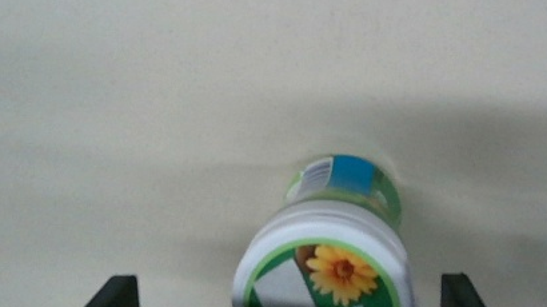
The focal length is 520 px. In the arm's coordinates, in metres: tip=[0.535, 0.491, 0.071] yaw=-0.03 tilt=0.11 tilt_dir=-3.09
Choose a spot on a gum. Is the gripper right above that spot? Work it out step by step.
Gum: at (324, 296)
Going straight down, the gripper lands at: (292, 278)
Offset right in the image: about 0.011 m
Offset up in the image: about 0.001 m
Image right, in the arm's axes = (cos(yaw), sin(yaw)) = (cos(-0.03), sin(-0.03)) = (1.000, -0.030)
Image up, in the arm's axes = (-sin(yaw), cos(yaw)) = (0.030, 1.000)
Move = offset right * image right + offset up * image up = 0.011 * (1.000, -0.030) + 0.001 * (0.030, 1.000) = (0.011, 0.001) m
New position = tip + move = (0.535, 0.491) + (0.011, 0.001) = (0.546, 0.492) m
Distance to move = sqrt(0.011^2 + 0.001^2) = 0.011 m
Lined up (within 0.02 m)? 0.011 < 0.02, so yes
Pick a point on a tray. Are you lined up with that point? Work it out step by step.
Tray: at (52, 88)
Going straight down, the gripper lands at: (292, 278)
Offset right in the image: about -0.126 m
Offset up in the image: about 0.050 m
Image right, in the arm's axes = (cos(yaw), sin(yaw)) = (cos(-0.03), sin(-0.03)) = (1.000, -0.030)
Image up, in the arm's axes = (-sin(yaw), cos(yaw)) = (0.030, 1.000)
Move = offset right * image right + offset up * image up = -0.126 * (1.000, -0.030) + 0.050 * (0.030, 1.000) = (-0.124, 0.054) m
New position = tip + move = (0.535, 0.491) + (-0.124, 0.054) = (0.411, 0.545) m
Distance to move = sqrt((-0.124)^2 + 0.054^2) = 0.135 m
Lined up (within 0.02 m)? 0.135 >= 0.02, so no
